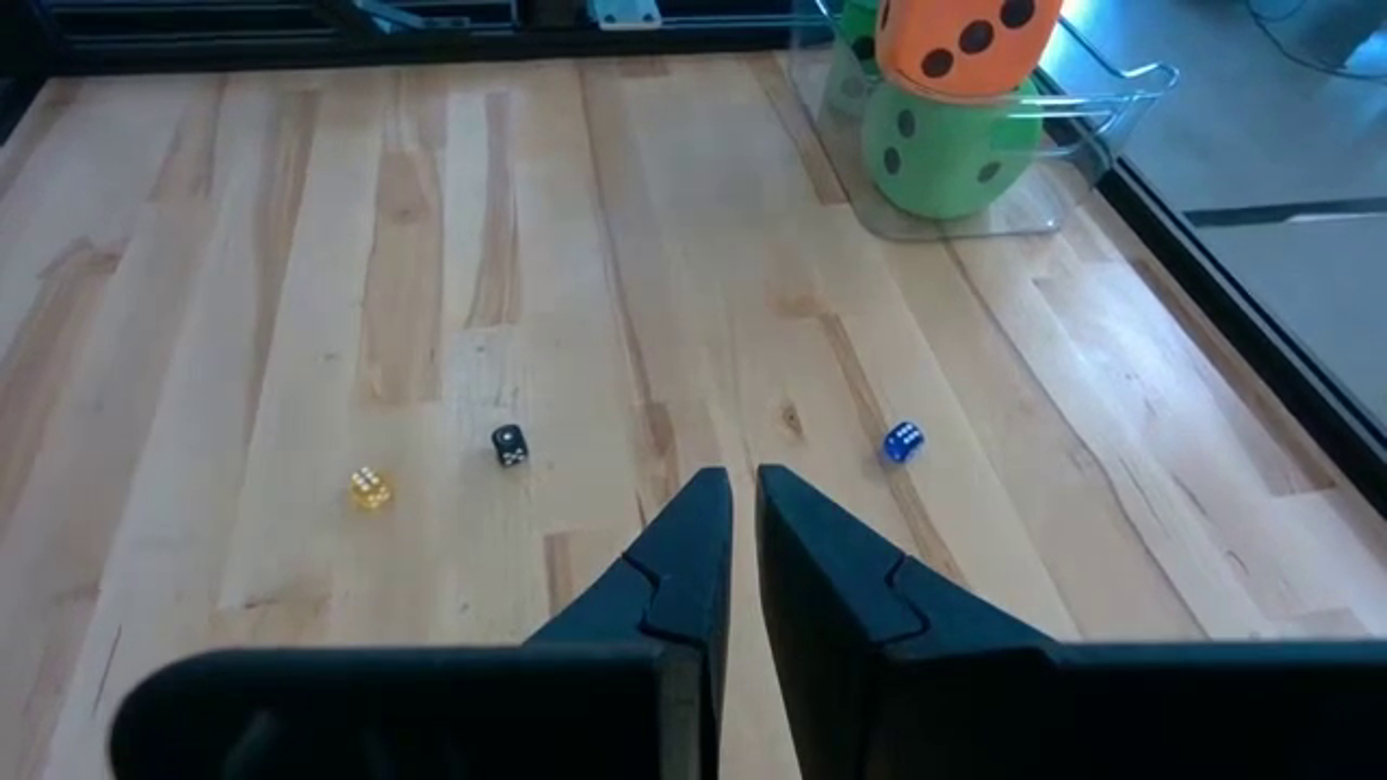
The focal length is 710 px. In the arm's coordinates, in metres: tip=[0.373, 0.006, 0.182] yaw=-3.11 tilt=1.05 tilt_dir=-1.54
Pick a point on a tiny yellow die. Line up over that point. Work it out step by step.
Tiny yellow die: pixel (369, 484)
Where the gripper would land: (709, 777)
Error right in the picture ≈ -0.152 m
Error up in the picture ≈ 0.114 m
Picture right, in the arm's axes = (cos(yaw), sin(yaw)) = (cos(-3.11), sin(-3.11)) = (-1.000, -0.032)
Picture up, in the arm's axes = (-sin(yaw), cos(yaw)) = (0.032, -1.000)
Move = error right × picture right + error up × picture up = -0.152 × (-1.000, -0.032) + 0.114 × (0.032, -1.000) = (0.156, -0.109) m
Goal = tip + move = (0.373, 0.006) + (0.156, -0.109) = (0.529, -0.103) m
Length of the move = √(0.156² + (-0.109)²) = 0.190 m
Lined up to begin with (within 0.02 m)? 0.190 ≥ 0.02, so no
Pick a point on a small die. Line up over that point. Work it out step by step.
Small die: pixel (508, 440)
Where the gripper would land: (709, 777)
Error right in the picture ≈ -0.092 m
Error up in the picture ≈ 0.134 m
Picture right, in the arm's axes = (cos(yaw), sin(yaw)) = (cos(-3.11), sin(-3.11)) = (-1.000, -0.032)
Picture up, in the arm's axes = (-sin(yaw), cos(yaw)) = (0.032, -1.000)
Move = error right × picture right + error up × picture up = -0.092 × (-1.000, -0.032) + 0.134 × (0.032, -1.000) = (0.096, -0.131) m
Goal = tip + move = (0.373, 0.006) + (0.096, -0.131) = (0.469, -0.125) m
Length of the move = √(0.096² + (-0.131)²) = 0.162 m
Lined up to begin with (within 0.02 m)? 0.162 ≥ 0.02, so no
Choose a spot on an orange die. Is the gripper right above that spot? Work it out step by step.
Orange die: pixel (961, 46)
Where the gripper would land: (709, 777)
Error right in the picture ≈ 0.133 m
Error up in the picture ≈ 0.324 m
Picture right, in the arm's axes = (cos(yaw), sin(yaw)) = (cos(-3.11), sin(-3.11)) = (-1.000, -0.032)
Picture up, in the arm's axes = (-sin(yaw), cos(yaw)) = (0.032, -1.000)
Move = error right × picture right + error up × picture up = 0.133 × (-1.000, -0.032) + 0.324 × (0.032, -1.000) = (-0.123, -0.328) m
Goal = tip + move = (0.373, 0.006) + (-0.123, -0.328) = (0.250, -0.322) m
Length of the move = √((-0.123)² + (-0.328)²) = 0.350 m
Lined up (within 0.02 m)? 0.350 ≥ 0.02, so no
